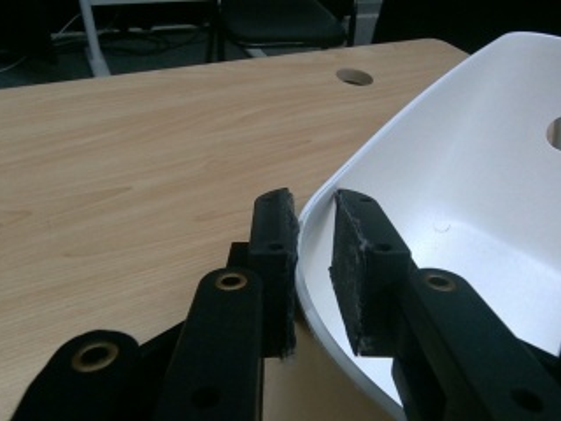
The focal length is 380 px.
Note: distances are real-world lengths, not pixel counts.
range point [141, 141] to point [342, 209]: 29.8 cm
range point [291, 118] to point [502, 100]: 21.3 cm
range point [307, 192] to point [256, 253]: 24.9 cm
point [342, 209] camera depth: 9.8 cm
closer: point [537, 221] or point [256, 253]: point [256, 253]
